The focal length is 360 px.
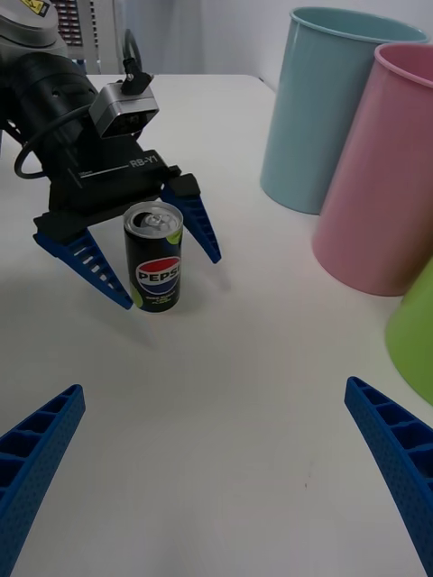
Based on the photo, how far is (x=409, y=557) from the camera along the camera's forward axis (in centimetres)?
23.8

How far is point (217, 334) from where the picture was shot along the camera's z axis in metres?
0.35

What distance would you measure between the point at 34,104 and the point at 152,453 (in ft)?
0.90

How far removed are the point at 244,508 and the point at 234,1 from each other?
44.89 inches

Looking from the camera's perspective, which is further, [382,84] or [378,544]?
[382,84]

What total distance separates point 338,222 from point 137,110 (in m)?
0.24

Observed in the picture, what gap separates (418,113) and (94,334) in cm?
33.4

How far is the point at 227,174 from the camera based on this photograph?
556 millimetres

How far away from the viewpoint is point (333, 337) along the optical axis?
35.9cm

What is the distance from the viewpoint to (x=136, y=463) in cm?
25.8

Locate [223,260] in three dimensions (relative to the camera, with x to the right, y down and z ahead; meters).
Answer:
(0.012, -0.036, 0.414)

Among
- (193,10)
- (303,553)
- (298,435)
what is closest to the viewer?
(303,553)

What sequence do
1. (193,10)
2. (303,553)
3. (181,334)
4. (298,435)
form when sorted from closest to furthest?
1. (303,553)
2. (298,435)
3. (181,334)
4. (193,10)

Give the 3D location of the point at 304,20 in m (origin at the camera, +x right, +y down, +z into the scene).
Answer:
(0.102, -0.301, 0.389)

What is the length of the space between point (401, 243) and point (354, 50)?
0.651ft

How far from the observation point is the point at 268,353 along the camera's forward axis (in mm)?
337

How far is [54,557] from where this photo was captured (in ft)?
0.71

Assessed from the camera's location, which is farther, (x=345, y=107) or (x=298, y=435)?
(x=345, y=107)

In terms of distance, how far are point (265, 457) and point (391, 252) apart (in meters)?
0.24

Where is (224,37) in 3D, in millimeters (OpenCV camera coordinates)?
(34, -756, 1042)

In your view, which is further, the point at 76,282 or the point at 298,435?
the point at 76,282

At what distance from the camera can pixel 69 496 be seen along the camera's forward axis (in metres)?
0.24

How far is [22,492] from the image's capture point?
0.319ft
